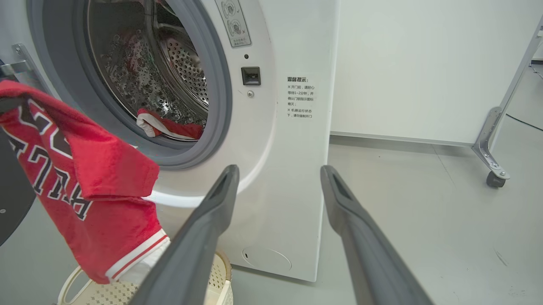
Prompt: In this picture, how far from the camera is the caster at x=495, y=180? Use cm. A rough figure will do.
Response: 68

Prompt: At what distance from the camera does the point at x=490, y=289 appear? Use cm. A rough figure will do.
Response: 44

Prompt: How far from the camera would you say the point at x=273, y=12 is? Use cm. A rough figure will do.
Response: 19

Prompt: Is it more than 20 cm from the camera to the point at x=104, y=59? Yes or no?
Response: Yes

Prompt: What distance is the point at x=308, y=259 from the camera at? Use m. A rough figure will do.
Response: 0.42

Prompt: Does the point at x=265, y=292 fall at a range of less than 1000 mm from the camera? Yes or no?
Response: Yes

